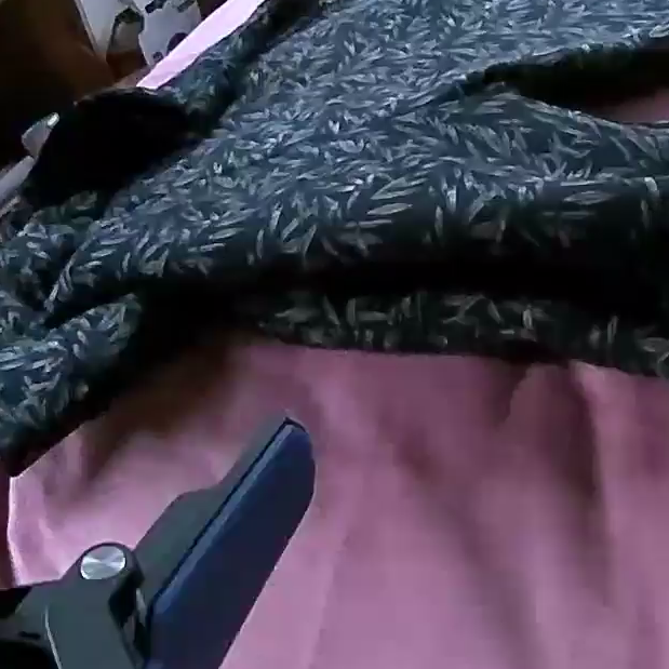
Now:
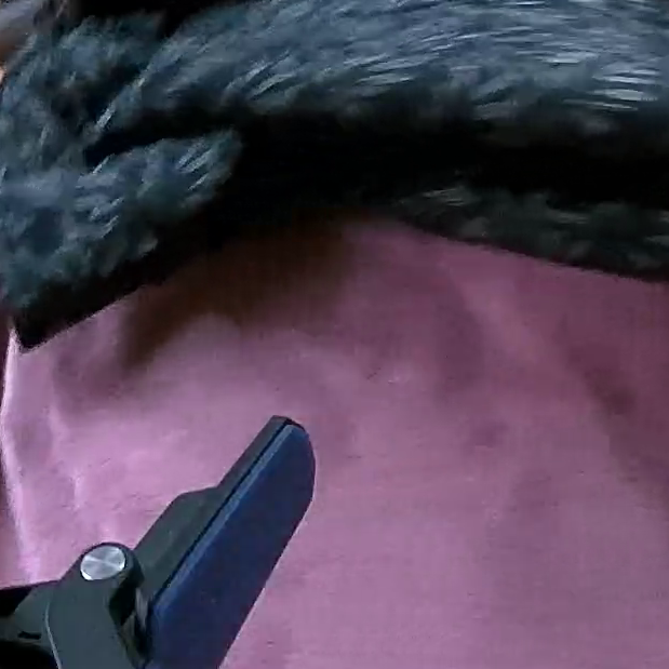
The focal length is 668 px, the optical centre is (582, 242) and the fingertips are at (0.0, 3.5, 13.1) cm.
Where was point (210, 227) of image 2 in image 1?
[134, 367]
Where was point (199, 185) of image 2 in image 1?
[115, 339]
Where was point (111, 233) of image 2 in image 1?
[58, 385]
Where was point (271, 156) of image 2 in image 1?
[171, 303]
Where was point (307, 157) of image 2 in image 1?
[191, 302]
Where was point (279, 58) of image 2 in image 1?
[162, 226]
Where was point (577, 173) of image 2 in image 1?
[377, 281]
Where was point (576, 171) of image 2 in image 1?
[376, 279]
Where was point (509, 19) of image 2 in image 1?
[339, 151]
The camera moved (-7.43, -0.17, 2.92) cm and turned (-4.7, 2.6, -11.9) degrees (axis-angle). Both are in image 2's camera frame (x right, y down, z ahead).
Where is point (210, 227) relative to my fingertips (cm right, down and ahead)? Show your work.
Match in image 1: (134, 367)
Lens distortion: too large to triangulate
Depth ≈ 17.1 cm
Right of the camera ≈ -10.7 cm
Down from the camera ≈ -0.5 cm
From the fingertips = (right, down, depth) - fingertips = (-10.7, -0.5, 17.1) - (0.0, 3.5, 13.1) = (-10.7, -4.0, 4.0) cm
Between the fingers? no
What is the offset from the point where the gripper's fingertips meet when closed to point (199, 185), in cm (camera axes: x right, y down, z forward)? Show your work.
Match in image 1: (115, 339)
Lens distortion: too large to triangulate
Depth ≈ 15.7 cm
Right of the camera ≈ -10.3 cm
Down from the camera ≈ -1.5 cm
From the fingertips = (right, down, depth) - fingertips = (-10.3, -1.5, 15.7) - (0.0, 3.5, 13.1) = (-10.3, -5.0, 2.6) cm
Between the fingers? no
